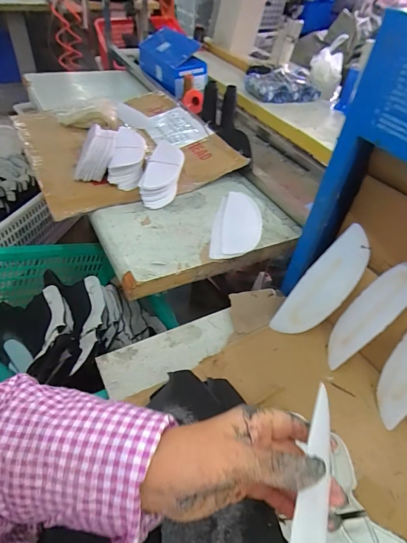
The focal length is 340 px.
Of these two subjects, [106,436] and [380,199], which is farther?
[380,199]

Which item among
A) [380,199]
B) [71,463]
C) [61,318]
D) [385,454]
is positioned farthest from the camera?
[61,318]

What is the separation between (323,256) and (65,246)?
2.055 ft

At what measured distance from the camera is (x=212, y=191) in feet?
2.715

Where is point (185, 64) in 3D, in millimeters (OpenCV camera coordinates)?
(-62, -701, 1164)

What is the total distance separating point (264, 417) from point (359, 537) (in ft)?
0.584

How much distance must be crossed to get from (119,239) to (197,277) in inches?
6.73

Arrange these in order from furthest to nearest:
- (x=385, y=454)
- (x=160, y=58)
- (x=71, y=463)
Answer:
(x=160, y=58) → (x=385, y=454) → (x=71, y=463)

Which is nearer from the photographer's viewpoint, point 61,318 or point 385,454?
point 385,454

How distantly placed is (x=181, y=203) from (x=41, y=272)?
0.411 metres

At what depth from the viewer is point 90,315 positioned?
30.69 inches

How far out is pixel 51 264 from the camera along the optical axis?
0.882m

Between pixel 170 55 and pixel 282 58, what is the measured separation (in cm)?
45.0

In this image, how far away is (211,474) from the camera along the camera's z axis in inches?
8.83

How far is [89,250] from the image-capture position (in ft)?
2.993

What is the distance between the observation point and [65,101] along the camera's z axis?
1203 mm

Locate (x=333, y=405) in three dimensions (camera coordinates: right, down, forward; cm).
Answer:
(19.7, 20.3, 52.0)

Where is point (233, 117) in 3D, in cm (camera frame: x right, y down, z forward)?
(9.4, -48.8, 109.4)

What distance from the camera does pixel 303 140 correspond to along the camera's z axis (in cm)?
98.7

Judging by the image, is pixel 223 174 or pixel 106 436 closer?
pixel 106 436

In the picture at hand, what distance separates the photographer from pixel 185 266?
63.7 cm

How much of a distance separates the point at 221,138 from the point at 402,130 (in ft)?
2.010

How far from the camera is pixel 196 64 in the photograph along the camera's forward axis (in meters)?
1.193
